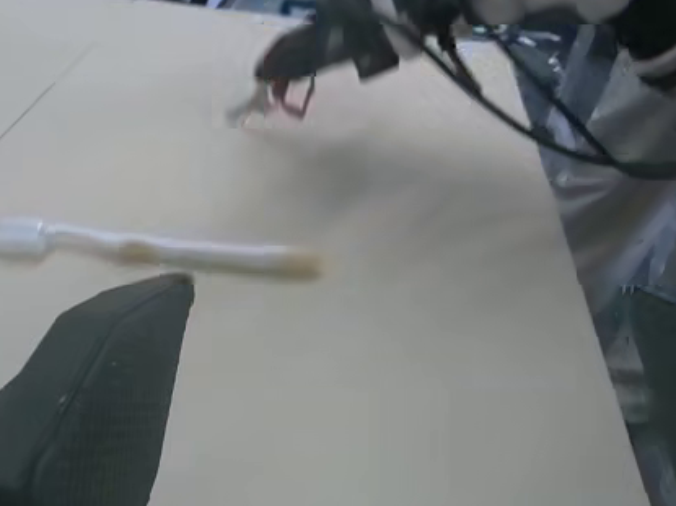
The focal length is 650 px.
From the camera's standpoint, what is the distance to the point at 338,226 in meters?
0.408

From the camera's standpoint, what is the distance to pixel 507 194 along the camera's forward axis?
1.489 ft

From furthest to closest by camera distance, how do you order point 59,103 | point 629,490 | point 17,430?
point 59,103 → point 629,490 → point 17,430

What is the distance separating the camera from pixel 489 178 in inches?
18.55

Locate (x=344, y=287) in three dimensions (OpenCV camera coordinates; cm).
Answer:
(0.4, 1.9, 36.5)

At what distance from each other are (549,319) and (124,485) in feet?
1.048

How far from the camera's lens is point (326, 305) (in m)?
0.352

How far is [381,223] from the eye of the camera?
0.413m

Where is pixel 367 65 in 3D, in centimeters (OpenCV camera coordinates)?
(1.9, -12.2, 41.8)

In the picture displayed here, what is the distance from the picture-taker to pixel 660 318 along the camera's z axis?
89mm

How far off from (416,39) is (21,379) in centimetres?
36.6

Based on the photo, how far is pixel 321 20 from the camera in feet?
1.353

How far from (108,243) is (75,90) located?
218 mm

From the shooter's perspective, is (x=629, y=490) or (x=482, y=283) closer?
(x=629, y=490)

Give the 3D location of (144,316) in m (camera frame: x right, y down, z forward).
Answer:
(-0.025, 0.008, 0.084)

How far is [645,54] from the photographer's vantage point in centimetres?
39.1

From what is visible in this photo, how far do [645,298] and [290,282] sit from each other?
280mm

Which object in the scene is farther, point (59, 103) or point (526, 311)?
point (59, 103)

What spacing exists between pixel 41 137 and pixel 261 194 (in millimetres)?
177

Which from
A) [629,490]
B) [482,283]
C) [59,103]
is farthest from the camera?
[59,103]

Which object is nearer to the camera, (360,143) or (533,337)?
(533,337)

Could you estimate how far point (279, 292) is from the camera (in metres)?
0.357

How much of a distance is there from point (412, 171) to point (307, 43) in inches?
4.56
